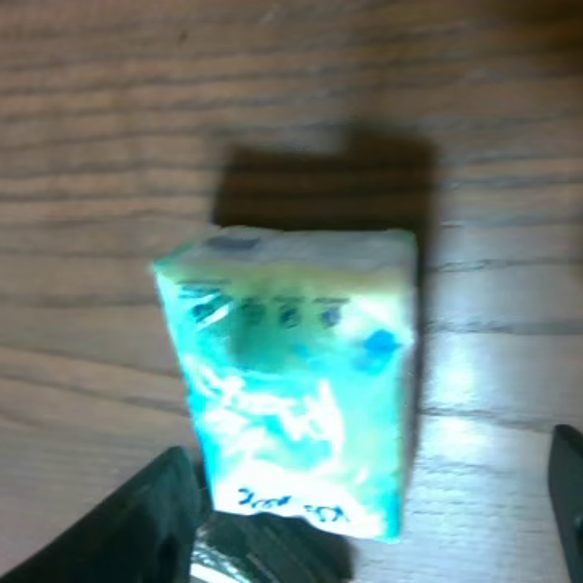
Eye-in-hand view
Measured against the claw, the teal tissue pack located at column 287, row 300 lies left.
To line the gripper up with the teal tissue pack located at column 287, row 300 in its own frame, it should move 0.5 in to the left and 1.2 in up.
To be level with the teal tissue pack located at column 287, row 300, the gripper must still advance 0.6 in.
